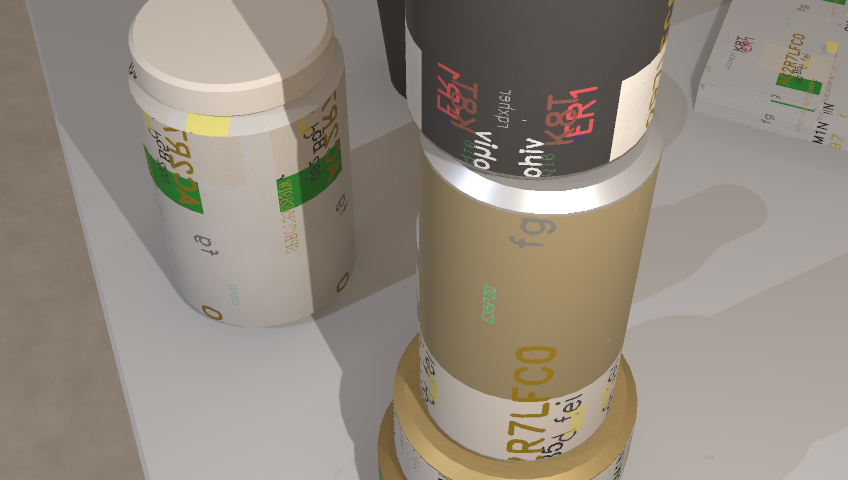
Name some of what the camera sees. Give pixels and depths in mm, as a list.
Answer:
- jar [247,152]: 426 mm

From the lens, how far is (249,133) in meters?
0.420

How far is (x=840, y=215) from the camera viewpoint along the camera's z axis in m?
0.554

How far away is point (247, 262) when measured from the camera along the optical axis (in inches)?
18.47

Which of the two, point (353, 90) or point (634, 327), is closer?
point (634, 327)

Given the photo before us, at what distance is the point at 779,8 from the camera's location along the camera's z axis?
63.4 centimetres

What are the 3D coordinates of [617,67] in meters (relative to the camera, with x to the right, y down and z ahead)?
(0.045, -0.040, 0.267)

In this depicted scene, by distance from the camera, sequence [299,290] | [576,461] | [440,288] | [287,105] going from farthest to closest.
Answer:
[299,290], [287,105], [576,461], [440,288]

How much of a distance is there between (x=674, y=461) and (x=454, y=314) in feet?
0.557

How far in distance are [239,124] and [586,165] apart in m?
0.173

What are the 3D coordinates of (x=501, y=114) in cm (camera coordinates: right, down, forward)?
(1.8, -3.0, 27.4)

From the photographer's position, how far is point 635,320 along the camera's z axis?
0.509 metres

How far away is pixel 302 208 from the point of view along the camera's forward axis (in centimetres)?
45.8

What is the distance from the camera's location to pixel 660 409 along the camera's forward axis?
477mm

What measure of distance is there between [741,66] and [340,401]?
281mm

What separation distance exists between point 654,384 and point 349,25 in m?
0.288

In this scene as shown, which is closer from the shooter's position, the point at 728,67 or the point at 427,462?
the point at 427,462

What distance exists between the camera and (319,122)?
1.431 ft
